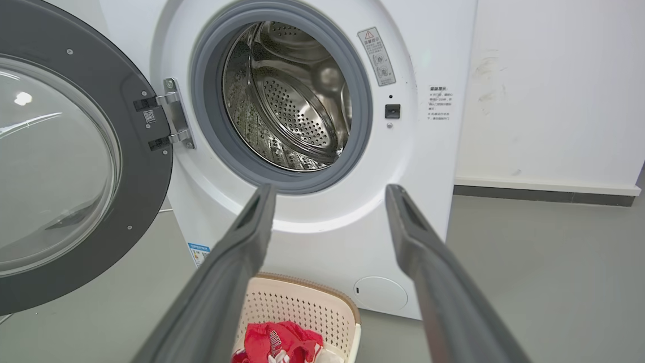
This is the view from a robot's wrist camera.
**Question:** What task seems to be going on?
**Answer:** The gripper seems to be moving laundry between a basket and a washing machine.

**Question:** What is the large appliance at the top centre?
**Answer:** It is a front-loading washing machine.

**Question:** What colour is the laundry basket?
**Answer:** The laundry basket is cream.

**Question:** Compute the depth difference, the white wall at (559, 78) minus the white washing machine at (316, 242).
**Answer:** 215 mm

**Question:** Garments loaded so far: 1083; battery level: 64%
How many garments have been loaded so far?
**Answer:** 1083 garments

